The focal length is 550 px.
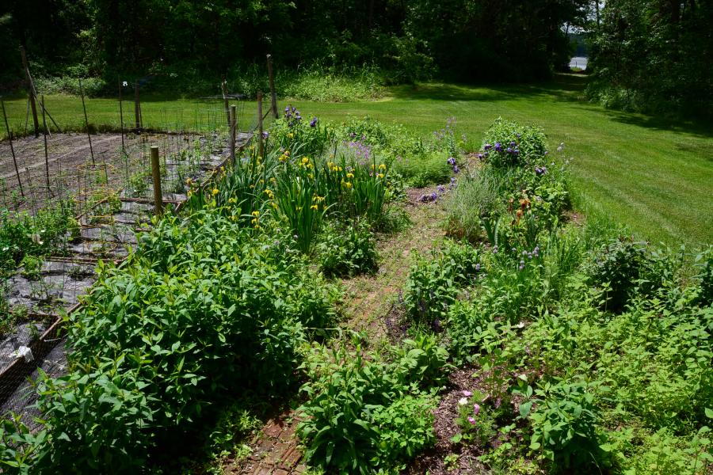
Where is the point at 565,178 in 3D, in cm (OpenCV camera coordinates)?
(255, -72, 674)

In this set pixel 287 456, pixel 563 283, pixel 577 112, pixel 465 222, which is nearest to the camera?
pixel 287 456

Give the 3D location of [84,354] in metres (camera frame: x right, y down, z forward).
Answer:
(-1.48, 0.64, 3.00)

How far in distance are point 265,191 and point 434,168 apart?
9.67ft

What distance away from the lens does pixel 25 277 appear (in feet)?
15.5

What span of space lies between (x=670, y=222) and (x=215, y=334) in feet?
18.1

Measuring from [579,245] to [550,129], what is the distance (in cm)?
805

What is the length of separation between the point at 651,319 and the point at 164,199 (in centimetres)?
512

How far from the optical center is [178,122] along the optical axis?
11.3 m

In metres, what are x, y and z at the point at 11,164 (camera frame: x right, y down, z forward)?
(-5.06, -1.08, 8.08)

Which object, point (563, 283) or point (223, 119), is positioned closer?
point (563, 283)

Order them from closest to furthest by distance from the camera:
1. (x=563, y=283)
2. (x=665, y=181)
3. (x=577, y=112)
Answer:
(x=563, y=283) → (x=665, y=181) → (x=577, y=112)

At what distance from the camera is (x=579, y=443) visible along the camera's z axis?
268 centimetres

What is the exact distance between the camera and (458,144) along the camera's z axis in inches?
352

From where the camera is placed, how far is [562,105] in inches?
629

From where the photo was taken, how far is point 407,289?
4.07 meters

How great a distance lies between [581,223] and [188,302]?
4451 mm

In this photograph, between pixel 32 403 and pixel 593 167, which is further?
pixel 593 167

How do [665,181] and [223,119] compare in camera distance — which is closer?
[665,181]

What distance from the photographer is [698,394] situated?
117 inches

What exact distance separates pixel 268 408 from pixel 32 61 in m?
19.8

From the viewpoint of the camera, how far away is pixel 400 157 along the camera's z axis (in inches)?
320

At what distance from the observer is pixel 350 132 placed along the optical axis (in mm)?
8258
